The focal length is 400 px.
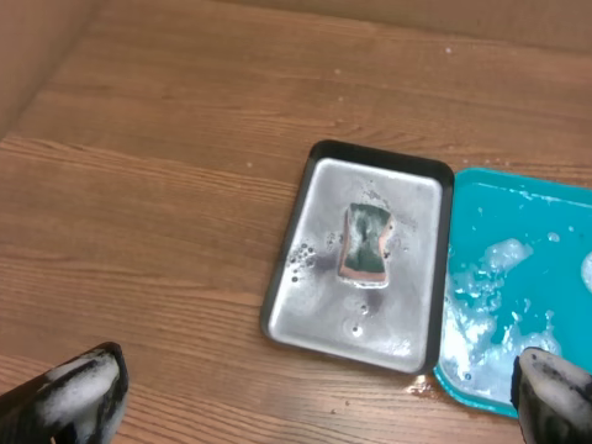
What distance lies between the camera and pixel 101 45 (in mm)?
695

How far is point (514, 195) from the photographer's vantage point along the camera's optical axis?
0.518 m

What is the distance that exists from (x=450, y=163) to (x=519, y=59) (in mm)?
269

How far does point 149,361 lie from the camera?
44.0cm

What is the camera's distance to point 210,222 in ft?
1.707

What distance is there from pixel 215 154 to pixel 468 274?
0.371 m

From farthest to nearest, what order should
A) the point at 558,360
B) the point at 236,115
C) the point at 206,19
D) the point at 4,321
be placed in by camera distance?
the point at 206,19 > the point at 236,115 > the point at 4,321 > the point at 558,360

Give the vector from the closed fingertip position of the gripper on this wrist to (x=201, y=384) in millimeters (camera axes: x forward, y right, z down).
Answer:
(331, -104, 136)

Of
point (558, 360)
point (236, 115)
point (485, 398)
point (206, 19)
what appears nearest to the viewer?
point (558, 360)

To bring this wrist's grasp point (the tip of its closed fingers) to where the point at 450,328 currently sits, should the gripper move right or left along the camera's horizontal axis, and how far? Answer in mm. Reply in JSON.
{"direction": "right", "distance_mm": 169}

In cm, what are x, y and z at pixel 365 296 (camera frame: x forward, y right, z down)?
(45.3, 8.0, 8.5)

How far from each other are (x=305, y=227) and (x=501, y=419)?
0.299 meters

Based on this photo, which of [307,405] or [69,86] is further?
[69,86]

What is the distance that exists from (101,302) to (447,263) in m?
0.402

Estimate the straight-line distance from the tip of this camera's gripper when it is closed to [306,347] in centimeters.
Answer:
34.7

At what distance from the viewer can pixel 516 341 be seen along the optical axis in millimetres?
428

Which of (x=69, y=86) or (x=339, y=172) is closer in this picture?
(x=339, y=172)

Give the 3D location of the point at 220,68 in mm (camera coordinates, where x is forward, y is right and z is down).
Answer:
(658, -122, -249)

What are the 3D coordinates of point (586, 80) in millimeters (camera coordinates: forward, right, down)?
(621, 476, -232)

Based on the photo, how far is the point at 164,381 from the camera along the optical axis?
429mm

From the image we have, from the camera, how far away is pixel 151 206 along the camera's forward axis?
1.755 ft

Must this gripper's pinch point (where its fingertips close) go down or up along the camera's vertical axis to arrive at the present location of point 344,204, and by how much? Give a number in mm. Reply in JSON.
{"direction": "up", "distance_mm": 57}

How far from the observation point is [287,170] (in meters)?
0.554

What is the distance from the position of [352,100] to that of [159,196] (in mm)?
316

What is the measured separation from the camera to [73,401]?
78 mm

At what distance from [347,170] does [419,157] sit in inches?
4.37

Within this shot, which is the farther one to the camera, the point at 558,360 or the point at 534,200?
the point at 534,200
